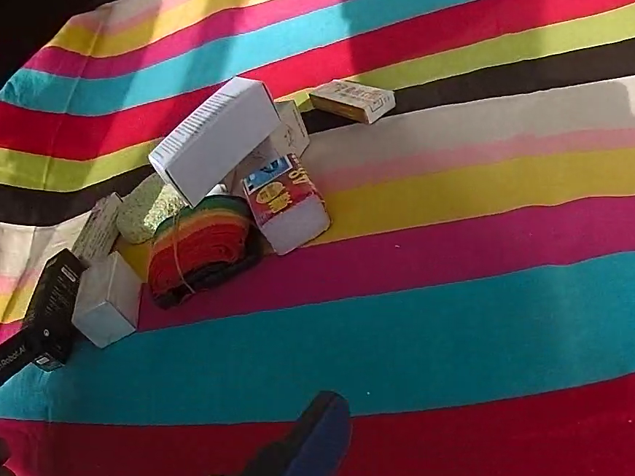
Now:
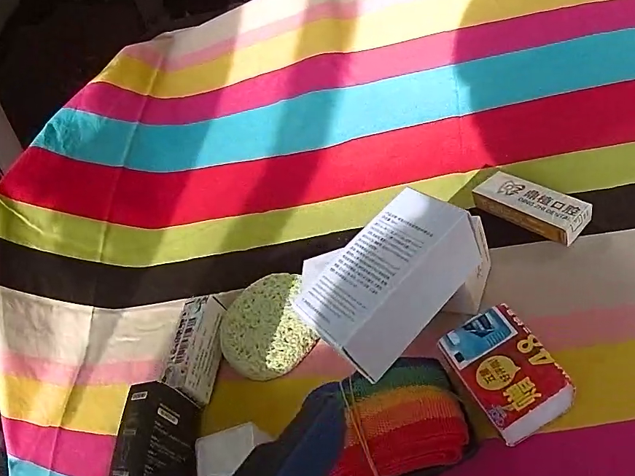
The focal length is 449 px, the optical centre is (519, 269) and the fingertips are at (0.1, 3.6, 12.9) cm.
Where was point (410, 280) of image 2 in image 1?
[215, 126]
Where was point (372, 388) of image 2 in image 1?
[190, 212]
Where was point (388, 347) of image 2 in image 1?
[200, 178]
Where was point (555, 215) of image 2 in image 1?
[360, 100]
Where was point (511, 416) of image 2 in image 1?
[268, 217]
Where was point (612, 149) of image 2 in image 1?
[435, 56]
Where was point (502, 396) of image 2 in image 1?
[267, 206]
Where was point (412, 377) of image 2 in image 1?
[218, 204]
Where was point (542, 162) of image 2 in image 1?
[376, 71]
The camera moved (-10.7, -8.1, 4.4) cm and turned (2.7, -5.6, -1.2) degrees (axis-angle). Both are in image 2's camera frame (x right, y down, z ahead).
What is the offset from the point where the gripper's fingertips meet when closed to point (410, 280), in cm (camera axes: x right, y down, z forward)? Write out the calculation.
Same point in image 1: (215, 126)
Lens distortion: too large to triangulate
Estimated depth: about 18.2 cm
Right of the camera = (x - centre x) * depth / focal length = (410 - 519) * 18.2 / 449 = -4.4 cm
Down from the camera = (y - centre y) * depth / focal length = (280 - 269) * 18.2 / 449 = 0.4 cm
From the fingertips = (right, down, depth) - fingertips = (-4.4, 0.4, 18.2) - (0.1, 3.6, 12.9) = (-4.5, -3.2, 5.3) cm
Between the fingers? no
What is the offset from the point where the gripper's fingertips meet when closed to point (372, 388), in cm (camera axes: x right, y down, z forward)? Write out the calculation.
Same point in image 1: (190, 212)
Lens distortion: too large to triangulate
Estimated depth: about 18.8 cm
Right of the camera: about -6.5 cm
Down from the camera: about 5.3 cm
From the fingertips = (right, down, depth) - fingertips = (-6.5, 5.3, 18.8) - (0.1, 3.6, 12.9) = (-6.6, 1.7, 5.9) cm
Between the fingers? no
